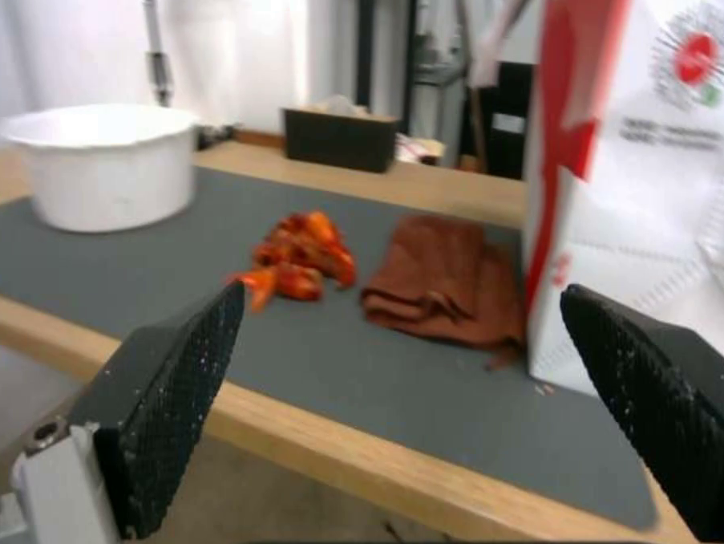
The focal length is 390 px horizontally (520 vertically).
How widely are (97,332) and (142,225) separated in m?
0.221

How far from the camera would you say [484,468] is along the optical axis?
25.4cm

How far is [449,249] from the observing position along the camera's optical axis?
0.469 meters

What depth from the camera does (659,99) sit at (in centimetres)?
24.1

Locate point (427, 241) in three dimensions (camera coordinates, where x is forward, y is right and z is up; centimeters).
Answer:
(47.7, 8.1, 2.7)

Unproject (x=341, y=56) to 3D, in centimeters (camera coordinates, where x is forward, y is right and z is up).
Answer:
(104.6, -5.4, 43.2)

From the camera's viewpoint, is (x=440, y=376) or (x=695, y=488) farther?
(x=440, y=376)

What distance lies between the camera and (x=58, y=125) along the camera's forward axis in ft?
1.946

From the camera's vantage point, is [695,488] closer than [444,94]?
Yes

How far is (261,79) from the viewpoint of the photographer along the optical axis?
35.80 inches

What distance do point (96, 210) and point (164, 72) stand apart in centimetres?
47.7

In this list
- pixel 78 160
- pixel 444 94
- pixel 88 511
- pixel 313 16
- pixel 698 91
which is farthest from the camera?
pixel 444 94

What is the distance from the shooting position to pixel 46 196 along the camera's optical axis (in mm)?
491

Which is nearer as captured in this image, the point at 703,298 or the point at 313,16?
the point at 703,298

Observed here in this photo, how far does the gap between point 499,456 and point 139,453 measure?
9.59 inches

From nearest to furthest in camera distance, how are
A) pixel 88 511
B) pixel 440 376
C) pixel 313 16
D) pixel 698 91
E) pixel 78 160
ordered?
pixel 88 511, pixel 698 91, pixel 440 376, pixel 78 160, pixel 313 16

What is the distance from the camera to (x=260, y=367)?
0.320m

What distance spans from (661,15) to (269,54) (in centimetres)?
80.0

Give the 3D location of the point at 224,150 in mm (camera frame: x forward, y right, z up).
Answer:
(885, -308, 205)

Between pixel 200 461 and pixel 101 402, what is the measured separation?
1.360 m

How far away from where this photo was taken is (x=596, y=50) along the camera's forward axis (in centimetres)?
25.1

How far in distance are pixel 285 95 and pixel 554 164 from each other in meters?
0.719

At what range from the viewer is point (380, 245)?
0.526 metres
